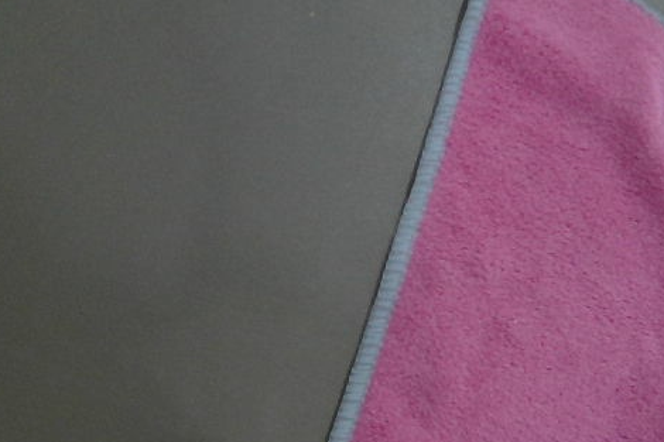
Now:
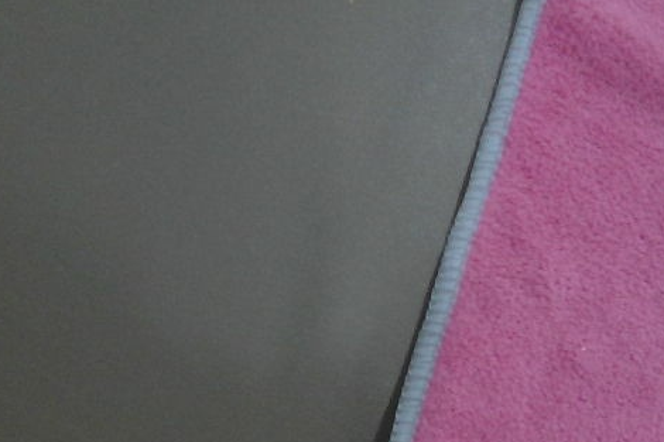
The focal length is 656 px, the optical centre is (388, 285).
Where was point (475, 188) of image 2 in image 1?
[421, 181]
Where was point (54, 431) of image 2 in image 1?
[57, 387]
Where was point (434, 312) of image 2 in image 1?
[385, 290]
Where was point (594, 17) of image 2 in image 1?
[525, 32]
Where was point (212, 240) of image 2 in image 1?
[192, 225]
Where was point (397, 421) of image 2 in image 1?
[351, 382]
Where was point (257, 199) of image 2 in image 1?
[231, 190]
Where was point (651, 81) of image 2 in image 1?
[576, 88]
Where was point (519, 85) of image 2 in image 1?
[459, 93]
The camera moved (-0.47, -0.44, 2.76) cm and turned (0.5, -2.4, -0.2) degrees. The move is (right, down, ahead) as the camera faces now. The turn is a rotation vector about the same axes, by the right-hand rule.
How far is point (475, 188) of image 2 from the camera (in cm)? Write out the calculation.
In image 1: (421, 181)
Lens distortion: small
Corrected for the turn = (421, 181) rotated by (-0.5, 2.4, 0.2) degrees = (449, 187)
Parallax in x = 449 - 475 = -26 px
Pixels from centre = 449 - 388 = 61 px
Depth = (focal length · move right - pixels from centre · move ahead) / parallax = (656 · (-0.47) - 61 · 2.76) / (-26) = (-308.32 - 168.36) / (-26) = -476.68 / (-26) = 18.3 cm
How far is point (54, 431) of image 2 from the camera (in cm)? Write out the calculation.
In image 1: (57, 387)
Lens distortion: small
Corrected for the turn = (57, 387) rotated by (-0.5, 2.4, 0.2) degrees = (90, 390)
Parallax in y = 390 - 431 = -41 px
Pixels from centre = 390 - 285 = 105 px
Depth = (focal length · move down - pixels from centre · move ahead) / parallax = (656 · (-0.44) - 105 · 2.76) / (-41) = (-288.64 - 289.8) / (-41) = -578.44 / (-41) = 14.1 cm
